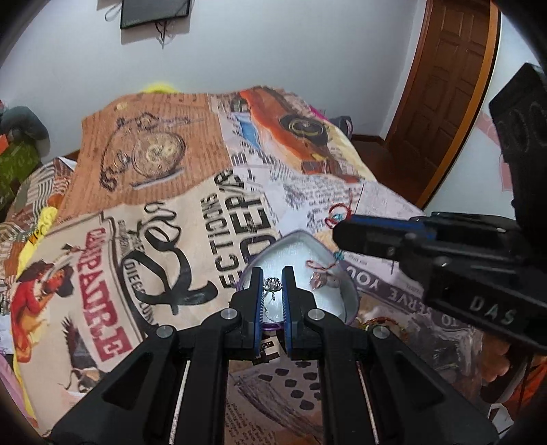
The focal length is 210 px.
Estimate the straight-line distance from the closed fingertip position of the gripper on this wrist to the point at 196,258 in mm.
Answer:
96

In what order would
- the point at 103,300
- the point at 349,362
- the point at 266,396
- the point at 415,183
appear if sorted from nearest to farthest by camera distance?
the point at 349,362 → the point at 266,396 → the point at 103,300 → the point at 415,183

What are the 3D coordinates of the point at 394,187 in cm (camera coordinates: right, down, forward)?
(96.2, -26.5, 147.7)

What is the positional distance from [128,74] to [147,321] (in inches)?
53.05

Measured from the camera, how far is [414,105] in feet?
4.55

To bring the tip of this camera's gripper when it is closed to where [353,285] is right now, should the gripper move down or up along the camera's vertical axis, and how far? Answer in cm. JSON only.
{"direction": "down", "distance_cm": 2.1}

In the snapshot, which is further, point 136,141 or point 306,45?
point 306,45

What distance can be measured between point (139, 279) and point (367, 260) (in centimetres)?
25.2

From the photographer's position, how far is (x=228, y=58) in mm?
975

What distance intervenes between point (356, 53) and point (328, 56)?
0.27 meters

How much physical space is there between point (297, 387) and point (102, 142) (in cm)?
58.3

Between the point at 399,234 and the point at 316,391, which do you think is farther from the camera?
the point at 316,391

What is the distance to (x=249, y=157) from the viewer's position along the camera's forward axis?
1.365ft

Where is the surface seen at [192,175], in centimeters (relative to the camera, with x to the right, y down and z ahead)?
(-16.0, -8.9, 38.5)

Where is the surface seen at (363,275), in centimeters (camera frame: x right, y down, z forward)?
(9.6, 5.9, 20.7)

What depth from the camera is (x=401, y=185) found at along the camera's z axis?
4.968 feet

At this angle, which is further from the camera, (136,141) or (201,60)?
(201,60)

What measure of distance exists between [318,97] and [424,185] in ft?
3.96

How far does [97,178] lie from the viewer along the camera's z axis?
33.0 centimetres

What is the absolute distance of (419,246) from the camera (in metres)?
0.07

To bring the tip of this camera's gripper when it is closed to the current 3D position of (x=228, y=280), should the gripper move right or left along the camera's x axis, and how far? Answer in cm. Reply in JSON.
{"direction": "left", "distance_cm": 4.2}

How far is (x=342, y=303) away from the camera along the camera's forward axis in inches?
6.31

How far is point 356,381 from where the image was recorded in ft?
0.14

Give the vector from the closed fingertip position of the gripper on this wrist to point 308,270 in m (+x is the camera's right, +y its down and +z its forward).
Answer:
(0.031, 0.009, 0.049)

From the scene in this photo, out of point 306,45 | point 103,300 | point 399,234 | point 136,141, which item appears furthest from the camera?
point 306,45

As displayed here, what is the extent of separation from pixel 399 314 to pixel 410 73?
7.059 ft

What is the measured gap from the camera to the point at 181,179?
37.9 centimetres
